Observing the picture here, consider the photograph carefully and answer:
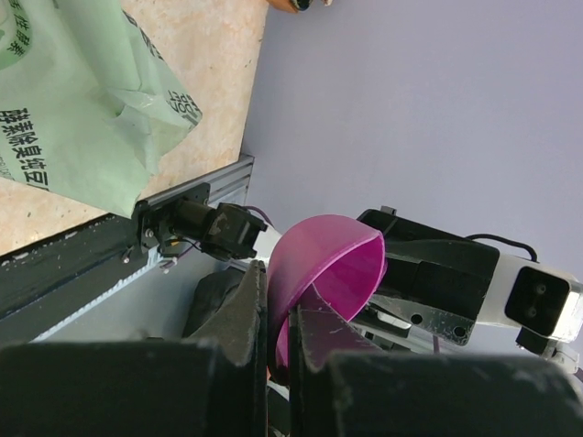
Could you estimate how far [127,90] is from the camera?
149mm

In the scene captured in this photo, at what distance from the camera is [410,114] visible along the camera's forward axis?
806 mm

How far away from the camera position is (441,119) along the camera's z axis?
2.599ft

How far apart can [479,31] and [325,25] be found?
0.288 m

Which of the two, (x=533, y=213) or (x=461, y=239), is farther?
(x=533, y=213)

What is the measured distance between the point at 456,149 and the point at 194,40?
1.771 ft

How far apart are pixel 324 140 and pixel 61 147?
719 millimetres

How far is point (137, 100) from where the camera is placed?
0.504 feet

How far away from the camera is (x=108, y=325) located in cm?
58.9

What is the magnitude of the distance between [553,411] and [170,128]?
20.5cm

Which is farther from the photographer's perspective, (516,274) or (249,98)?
(249,98)

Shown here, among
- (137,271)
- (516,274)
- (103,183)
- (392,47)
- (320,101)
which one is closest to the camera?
(103,183)

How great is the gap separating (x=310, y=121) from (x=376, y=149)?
156mm

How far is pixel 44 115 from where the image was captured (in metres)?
0.162

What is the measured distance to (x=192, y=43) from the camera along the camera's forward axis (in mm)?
557

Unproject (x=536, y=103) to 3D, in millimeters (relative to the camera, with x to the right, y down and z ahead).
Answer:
(451, -213, 736)

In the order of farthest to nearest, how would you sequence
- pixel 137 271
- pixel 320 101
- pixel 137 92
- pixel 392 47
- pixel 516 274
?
pixel 320 101, pixel 392 47, pixel 137 271, pixel 516 274, pixel 137 92

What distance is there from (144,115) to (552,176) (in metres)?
0.819

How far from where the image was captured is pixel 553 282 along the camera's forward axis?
26.8cm

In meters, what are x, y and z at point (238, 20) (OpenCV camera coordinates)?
(-0.089, -0.333, 0.660)

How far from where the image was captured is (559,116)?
2.402 feet

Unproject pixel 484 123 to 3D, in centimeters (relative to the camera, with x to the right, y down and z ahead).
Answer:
(37.2, -18.4, 77.1)

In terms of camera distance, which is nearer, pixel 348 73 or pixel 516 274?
pixel 516 274
